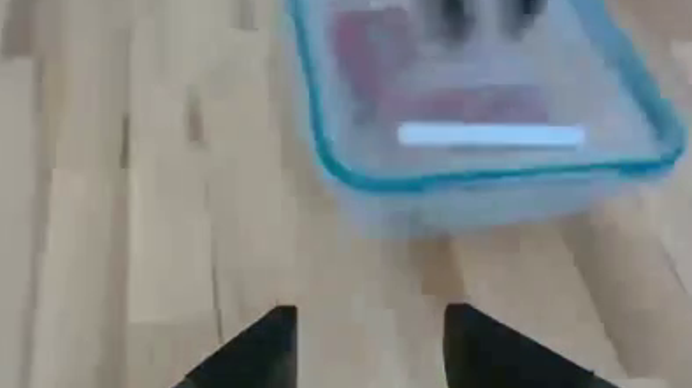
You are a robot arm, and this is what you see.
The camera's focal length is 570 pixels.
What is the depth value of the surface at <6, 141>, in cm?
About 33.4 cm.
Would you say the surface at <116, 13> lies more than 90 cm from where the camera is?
No.
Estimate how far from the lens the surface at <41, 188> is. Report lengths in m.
About 0.317 m.
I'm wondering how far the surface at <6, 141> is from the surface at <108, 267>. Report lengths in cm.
About 11.3 cm.
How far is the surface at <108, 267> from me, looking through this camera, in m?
About 0.293 m.
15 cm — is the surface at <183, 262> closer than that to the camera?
No.
